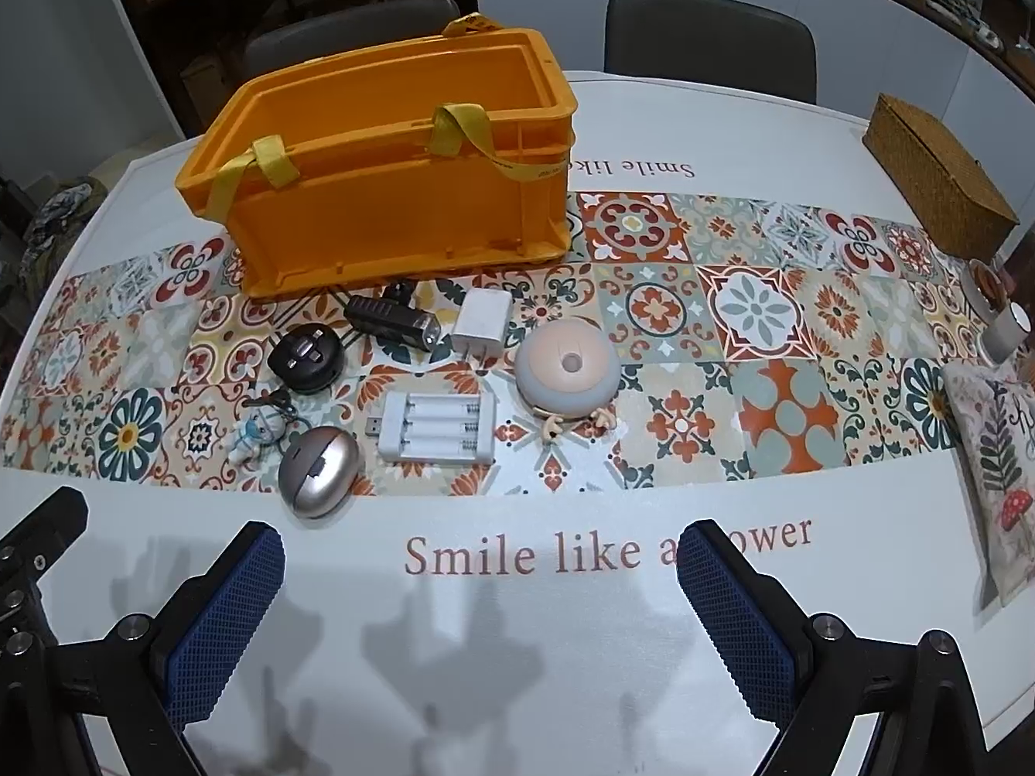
- If the silver mouse tows the white adapter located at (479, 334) behind it, which way is the pair heading in the image, left or right?
- left
- Viewing this image upside down (turned, not mirrored), which side of the silver mouse is the white adapter on, left or right?
- left
